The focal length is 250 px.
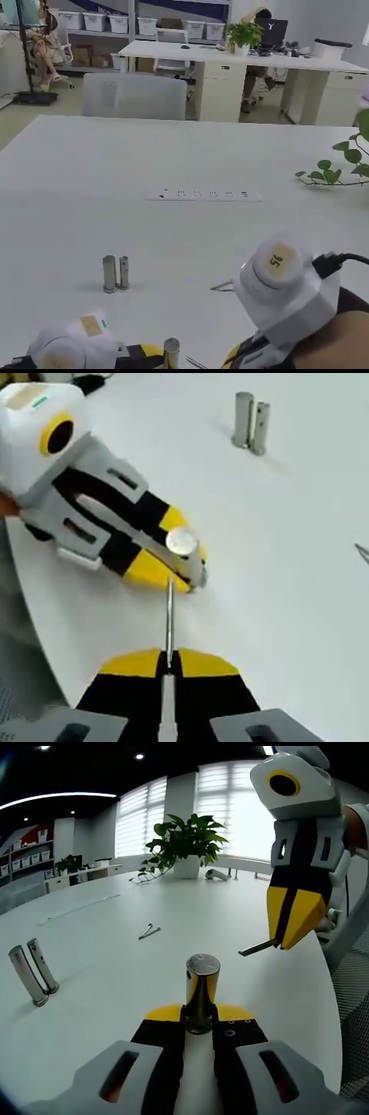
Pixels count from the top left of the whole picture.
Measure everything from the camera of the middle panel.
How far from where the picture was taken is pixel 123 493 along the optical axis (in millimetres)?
173

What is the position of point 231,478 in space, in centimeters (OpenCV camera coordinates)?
(4.9, -7.9, 24.6)

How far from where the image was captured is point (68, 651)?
18.5 cm

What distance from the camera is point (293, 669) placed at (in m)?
0.164

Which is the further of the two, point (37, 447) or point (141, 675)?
point (37, 447)

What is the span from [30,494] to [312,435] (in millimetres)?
317

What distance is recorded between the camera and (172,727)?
0.507 feet

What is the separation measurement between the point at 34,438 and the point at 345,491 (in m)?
0.281

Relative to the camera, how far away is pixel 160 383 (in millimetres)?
360

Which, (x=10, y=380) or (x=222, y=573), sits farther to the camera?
(x=10, y=380)

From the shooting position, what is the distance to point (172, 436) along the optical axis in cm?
28.6

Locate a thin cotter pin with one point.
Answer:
(168, 611)

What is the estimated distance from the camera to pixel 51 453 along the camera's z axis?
119mm

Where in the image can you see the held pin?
(184, 545)

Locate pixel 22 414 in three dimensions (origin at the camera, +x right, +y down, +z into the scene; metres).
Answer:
(-0.080, -0.071, 0.092)

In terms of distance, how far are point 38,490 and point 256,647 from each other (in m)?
0.187

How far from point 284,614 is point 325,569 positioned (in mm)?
56

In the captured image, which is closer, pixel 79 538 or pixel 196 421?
pixel 79 538

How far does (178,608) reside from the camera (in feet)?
0.640
